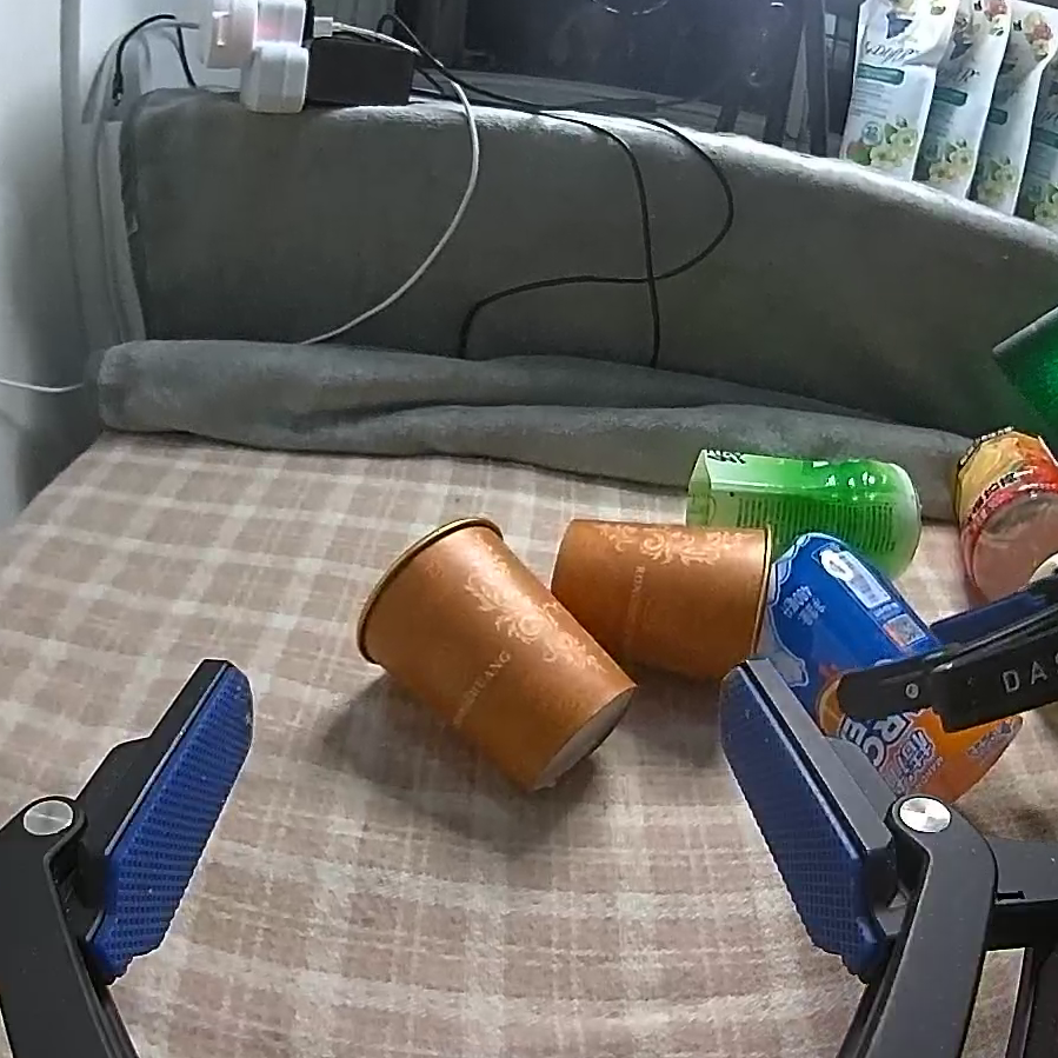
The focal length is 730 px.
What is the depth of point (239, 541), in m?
0.34
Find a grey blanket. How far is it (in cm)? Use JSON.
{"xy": [549, 412], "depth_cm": 42.0}
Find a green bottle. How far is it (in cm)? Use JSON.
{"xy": [863, 503], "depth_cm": 32.4}
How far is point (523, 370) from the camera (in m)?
0.43
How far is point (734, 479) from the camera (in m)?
0.33
